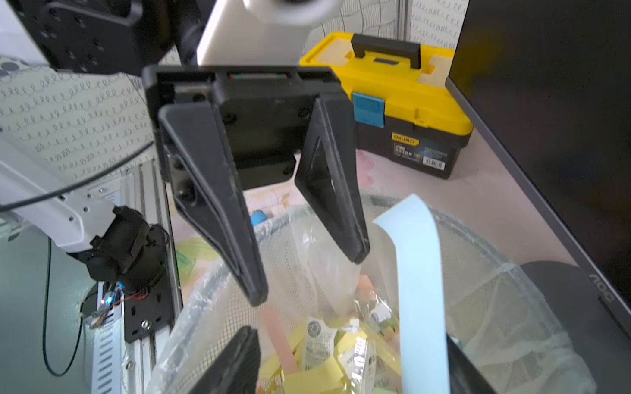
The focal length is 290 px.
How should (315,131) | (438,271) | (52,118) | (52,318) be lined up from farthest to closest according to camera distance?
(52,118) > (52,318) > (315,131) > (438,271)

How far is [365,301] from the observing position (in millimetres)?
320

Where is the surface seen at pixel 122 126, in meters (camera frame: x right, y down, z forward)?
(-0.429, -0.150, 0.671)

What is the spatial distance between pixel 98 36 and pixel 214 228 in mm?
157

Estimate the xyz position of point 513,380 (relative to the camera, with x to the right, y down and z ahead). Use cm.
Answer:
(13.1, 11.3, 19.1)

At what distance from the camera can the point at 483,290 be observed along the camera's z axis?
0.206m

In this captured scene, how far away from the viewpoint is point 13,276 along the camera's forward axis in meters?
0.599

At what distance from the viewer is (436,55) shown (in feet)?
1.690

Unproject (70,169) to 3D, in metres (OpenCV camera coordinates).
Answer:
(-0.538, -0.060, 0.679)

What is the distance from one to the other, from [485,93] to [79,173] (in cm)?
83.1

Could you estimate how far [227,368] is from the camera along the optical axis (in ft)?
0.255

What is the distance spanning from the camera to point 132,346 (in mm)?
480

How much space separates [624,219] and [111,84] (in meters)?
0.813

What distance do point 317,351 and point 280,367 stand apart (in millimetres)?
52

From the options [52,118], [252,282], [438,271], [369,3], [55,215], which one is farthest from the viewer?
[369,3]

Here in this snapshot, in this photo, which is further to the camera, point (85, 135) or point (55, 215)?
point (85, 135)

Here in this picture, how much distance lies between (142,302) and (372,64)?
0.561m

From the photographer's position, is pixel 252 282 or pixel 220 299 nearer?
pixel 252 282

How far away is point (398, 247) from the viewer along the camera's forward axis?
83mm

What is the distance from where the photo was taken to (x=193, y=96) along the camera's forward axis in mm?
134

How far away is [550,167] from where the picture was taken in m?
0.289

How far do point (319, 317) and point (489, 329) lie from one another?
171 millimetres

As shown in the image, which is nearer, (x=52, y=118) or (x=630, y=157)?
(x=630, y=157)
